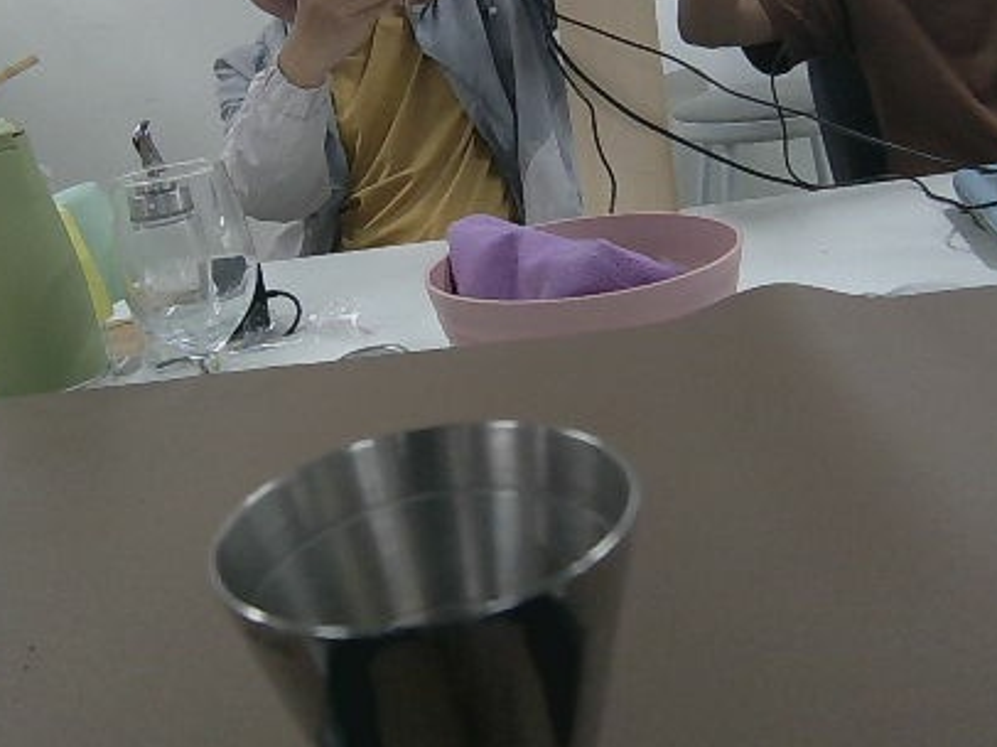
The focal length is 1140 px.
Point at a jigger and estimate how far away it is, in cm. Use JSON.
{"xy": [421, 586], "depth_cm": 14.8}
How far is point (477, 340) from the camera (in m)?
0.647
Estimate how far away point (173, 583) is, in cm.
36.3
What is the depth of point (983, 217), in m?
0.929
